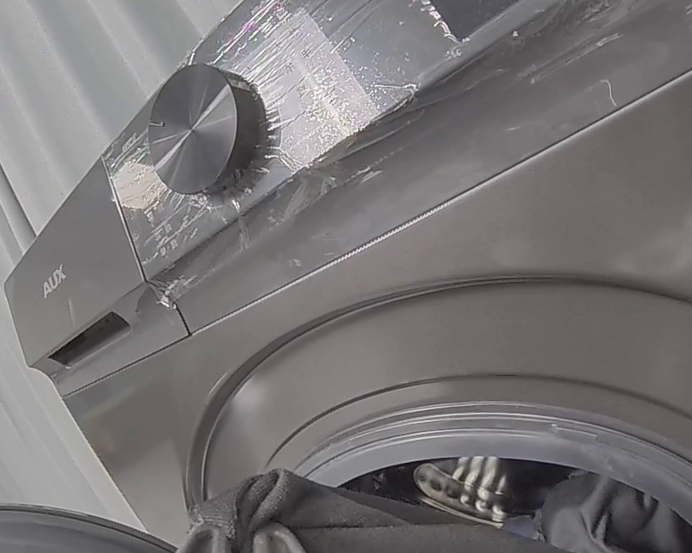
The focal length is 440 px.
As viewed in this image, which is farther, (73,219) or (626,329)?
(73,219)

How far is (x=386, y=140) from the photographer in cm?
16.9

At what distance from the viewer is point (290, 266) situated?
20.5 centimetres

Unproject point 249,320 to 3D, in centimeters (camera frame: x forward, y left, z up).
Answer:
(22.4, 4.9, -2.3)

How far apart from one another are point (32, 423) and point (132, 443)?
59.28 inches

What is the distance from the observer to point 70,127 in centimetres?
87.7

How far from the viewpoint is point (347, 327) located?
0.712ft

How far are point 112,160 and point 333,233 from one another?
146 millimetres

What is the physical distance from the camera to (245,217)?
0.651ft

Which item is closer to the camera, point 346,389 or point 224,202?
point 224,202

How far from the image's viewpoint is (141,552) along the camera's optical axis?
0.907 ft

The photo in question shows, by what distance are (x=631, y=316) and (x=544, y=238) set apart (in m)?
0.05

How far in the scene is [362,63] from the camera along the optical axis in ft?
0.53

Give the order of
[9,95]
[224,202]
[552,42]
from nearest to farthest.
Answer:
[552,42] < [224,202] < [9,95]

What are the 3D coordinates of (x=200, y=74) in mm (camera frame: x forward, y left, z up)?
(178, 61, 90)

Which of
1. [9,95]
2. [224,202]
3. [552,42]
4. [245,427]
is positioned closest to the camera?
[552,42]

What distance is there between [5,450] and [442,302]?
2.25 m

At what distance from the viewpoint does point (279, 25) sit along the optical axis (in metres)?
0.17

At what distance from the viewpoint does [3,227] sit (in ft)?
3.50

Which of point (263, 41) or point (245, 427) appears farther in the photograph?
point (245, 427)

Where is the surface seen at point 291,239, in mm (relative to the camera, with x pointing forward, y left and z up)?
(199, 24, 17)

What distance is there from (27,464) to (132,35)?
1.79m

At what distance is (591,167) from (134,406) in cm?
31.1
